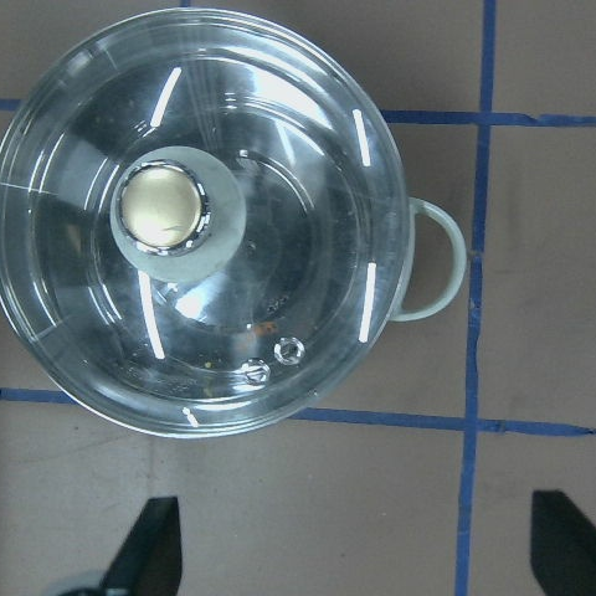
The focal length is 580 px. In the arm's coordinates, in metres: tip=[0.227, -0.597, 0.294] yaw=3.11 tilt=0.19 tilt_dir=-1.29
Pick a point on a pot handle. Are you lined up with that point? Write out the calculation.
Pot handle: pixel (421, 207)
Spot straight below the gripper: (349, 395)
Error right in the image ≈ 0.045 m
Error up in the image ≈ 0.121 m
Image right, in the arm's axes = (cos(yaw), sin(yaw)) = (cos(3.11), sin(3.11)) = (-1.000, 0.032)
Image up, in the arm's axes = (-sin(yaw), cos(yaw)) = (-0.032, -1.000)
Move = error right · image right + error up · image up = 0.045 · (-1.000, 0.032) + 0.121 · (-0.032, -1.000) = (-0.049, -0.120) m
New position = tip + move = (0.227, -0.597) + (-0.049, -0.120) = (0.178, -0.717) m
Distance to move = √((-0.049)² + (-0.120)²) = 0.130 m
Lined up (within 0.02 m)? 0.130 ≥ 0.02, so no
